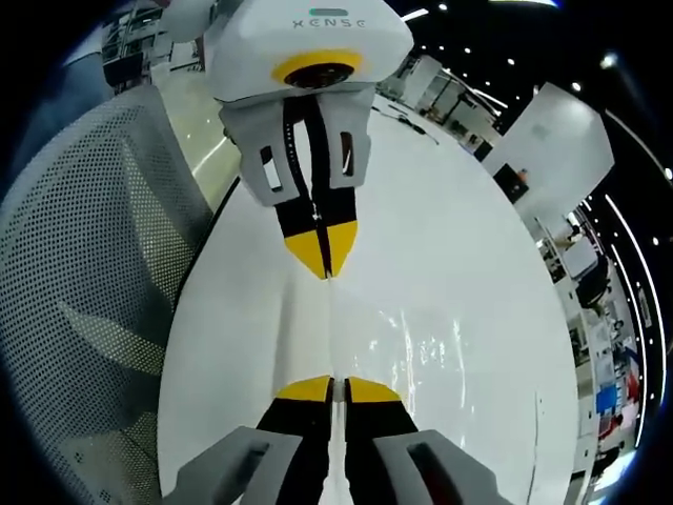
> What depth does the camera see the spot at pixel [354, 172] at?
121 mm.
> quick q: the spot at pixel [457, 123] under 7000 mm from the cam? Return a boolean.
True
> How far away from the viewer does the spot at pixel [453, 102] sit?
3514 mm.
